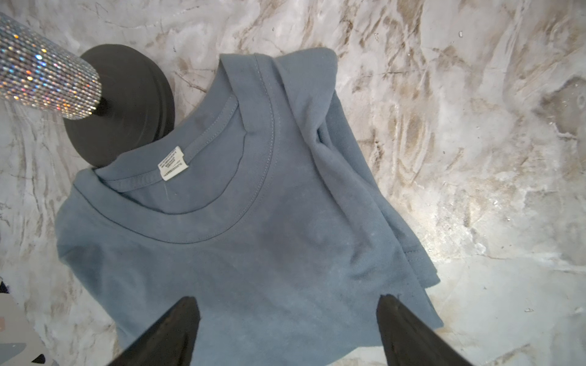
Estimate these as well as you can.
What's the move from fingertips to the white tag at 171,162, per gripper axis? Reply in plain English. -> 10.0 centimeters left, 2.8 centimeters up and 10.2 centimeters forward from the fingertips.
In which lateral direction, left or right, does the grey-blue shirt at 254,237 sit relative to the gripper? Answer in a sentence. -> I'd say left.
Forward distance along the tool axis, fingertips to the grey-blue shirt at 254,237? Answer in a sentence. -> That'd be 7.4 centimeters.
